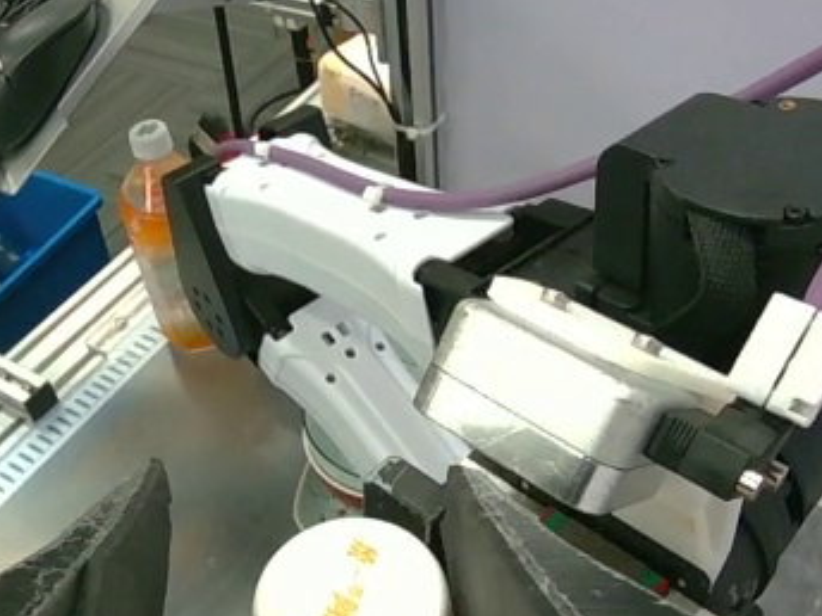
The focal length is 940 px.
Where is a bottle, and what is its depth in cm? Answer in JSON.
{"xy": [142, 204], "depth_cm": 73.1}
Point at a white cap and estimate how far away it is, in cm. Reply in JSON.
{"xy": [354, 610], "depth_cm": 13.5}
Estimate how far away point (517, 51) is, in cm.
64.7
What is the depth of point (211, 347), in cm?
82.5
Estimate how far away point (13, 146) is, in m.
0.508
